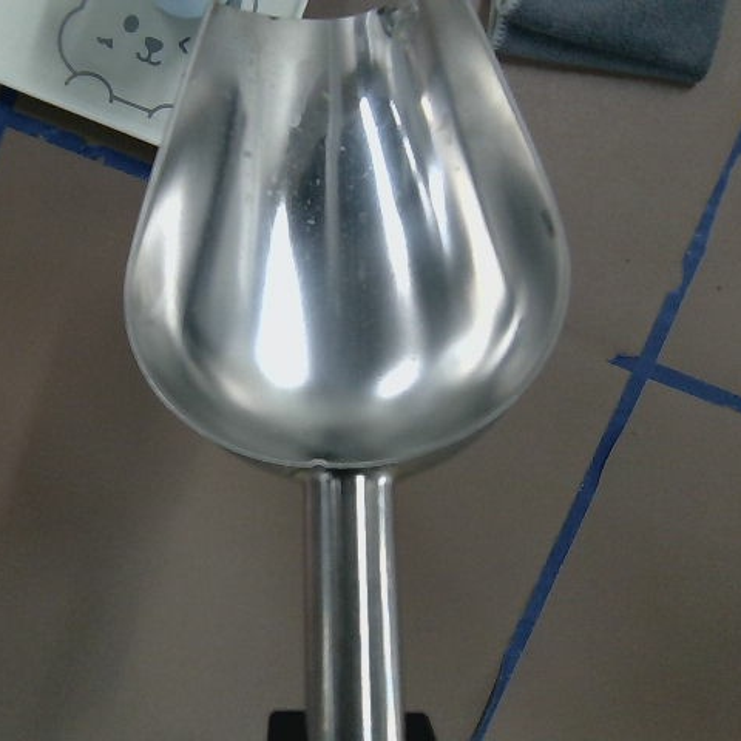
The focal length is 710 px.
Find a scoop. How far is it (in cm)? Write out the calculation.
Position in the image: (345, 263)
Opposite edges: (141, 370), (537, 370)
Apparent size = 537 - 141 = 396 px
Real size ≈ 8.4 cm
Depth = focal length × real size / apparent size = 710 × 8.4 / 396 = 15.1 cm
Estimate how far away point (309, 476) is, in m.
0.134
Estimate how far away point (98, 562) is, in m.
0.428
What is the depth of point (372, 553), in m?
0.123
